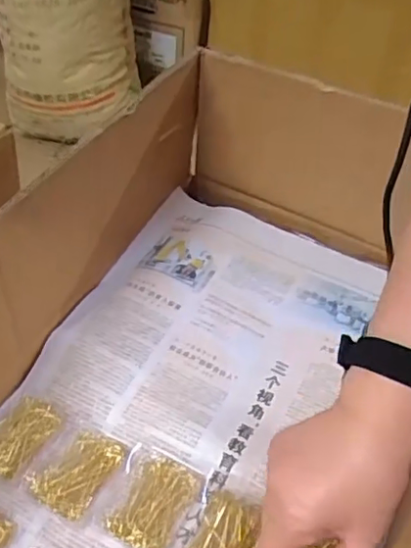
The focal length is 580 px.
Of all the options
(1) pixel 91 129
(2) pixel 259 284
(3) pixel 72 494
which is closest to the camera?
(3) pixel 72 494

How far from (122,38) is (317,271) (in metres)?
1.21

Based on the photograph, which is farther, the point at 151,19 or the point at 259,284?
the point at 151,19

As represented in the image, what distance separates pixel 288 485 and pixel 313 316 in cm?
24.8

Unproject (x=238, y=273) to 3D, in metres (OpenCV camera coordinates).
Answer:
(0.032, 0.001, 0.601)

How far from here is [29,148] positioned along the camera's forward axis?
5.530ft

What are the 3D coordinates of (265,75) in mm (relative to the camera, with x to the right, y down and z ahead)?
(53, -178, 551)

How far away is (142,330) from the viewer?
548 mm

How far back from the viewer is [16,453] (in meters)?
0.45

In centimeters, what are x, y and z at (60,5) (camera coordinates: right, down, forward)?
(-34.0, -61.7, 136.8)

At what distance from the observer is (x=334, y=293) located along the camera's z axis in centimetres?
59.7

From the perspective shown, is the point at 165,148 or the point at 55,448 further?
the point at 165,148

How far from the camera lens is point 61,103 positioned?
1.57 metres

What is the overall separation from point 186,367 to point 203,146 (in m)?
0.26

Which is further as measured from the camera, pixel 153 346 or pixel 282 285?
pixel 282 285

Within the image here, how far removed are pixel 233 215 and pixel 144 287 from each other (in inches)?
5.70

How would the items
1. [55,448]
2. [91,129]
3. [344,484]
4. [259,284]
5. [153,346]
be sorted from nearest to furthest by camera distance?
[344,484], [55,448], [153,346], [259,284], [91,129]

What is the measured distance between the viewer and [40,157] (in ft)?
5.59

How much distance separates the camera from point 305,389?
0.52m

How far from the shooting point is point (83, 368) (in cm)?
51.9

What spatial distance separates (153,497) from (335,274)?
0.31 metres

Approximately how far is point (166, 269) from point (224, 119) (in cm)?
16.4

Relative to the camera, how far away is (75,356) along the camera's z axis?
52.5 cm
